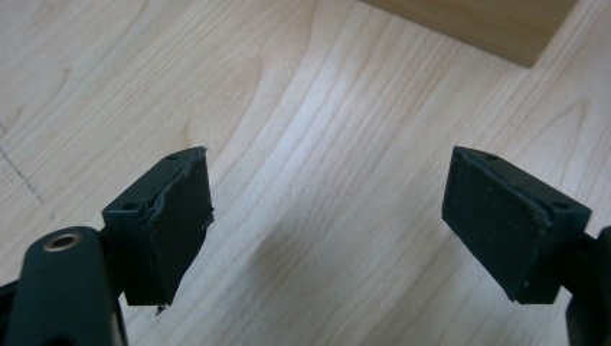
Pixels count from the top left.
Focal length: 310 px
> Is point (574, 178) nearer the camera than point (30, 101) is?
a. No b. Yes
b. Yes
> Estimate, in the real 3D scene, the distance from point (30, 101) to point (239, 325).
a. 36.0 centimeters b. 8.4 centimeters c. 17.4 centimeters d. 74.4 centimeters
c. 17.4 centimeters
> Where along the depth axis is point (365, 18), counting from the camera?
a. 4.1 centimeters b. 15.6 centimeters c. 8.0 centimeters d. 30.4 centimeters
b. 15.6 centimeters
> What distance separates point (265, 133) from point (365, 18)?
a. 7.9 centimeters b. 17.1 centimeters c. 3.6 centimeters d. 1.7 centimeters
a. 7.9 centimeters
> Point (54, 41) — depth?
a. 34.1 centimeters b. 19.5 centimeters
b. 19.5 centimeters
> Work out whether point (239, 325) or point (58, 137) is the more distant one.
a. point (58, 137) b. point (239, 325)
a. point (58, 137)
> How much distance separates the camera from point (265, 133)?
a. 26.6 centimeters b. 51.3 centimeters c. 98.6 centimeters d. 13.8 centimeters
d. 13.8 centimeters
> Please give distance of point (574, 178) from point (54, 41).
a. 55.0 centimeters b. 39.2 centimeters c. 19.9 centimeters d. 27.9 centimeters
d. 27.9 centimeters
